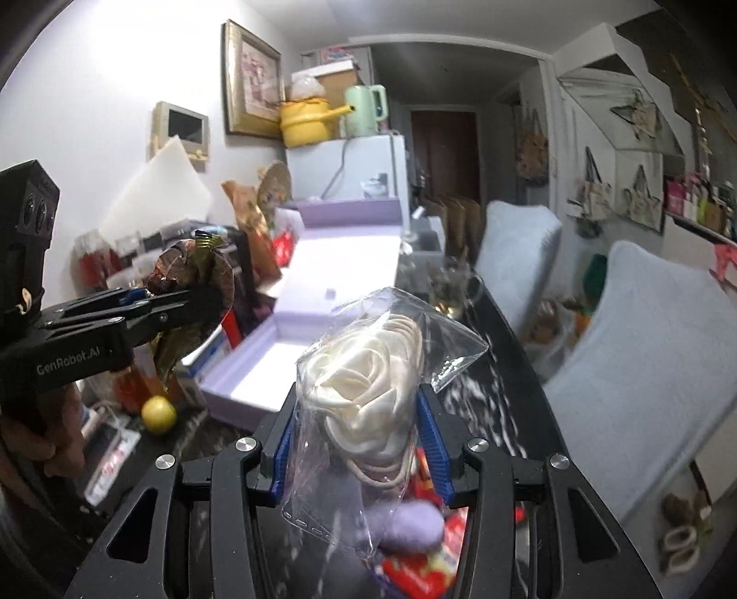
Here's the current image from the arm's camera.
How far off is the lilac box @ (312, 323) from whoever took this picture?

Around 0.500 m.

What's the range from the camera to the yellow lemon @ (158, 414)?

Around 0.307 m.

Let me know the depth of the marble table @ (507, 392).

Its depth is about 0.361 m.

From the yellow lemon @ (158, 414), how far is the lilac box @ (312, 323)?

Around 0.304 m.

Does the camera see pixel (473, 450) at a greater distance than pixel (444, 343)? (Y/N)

N

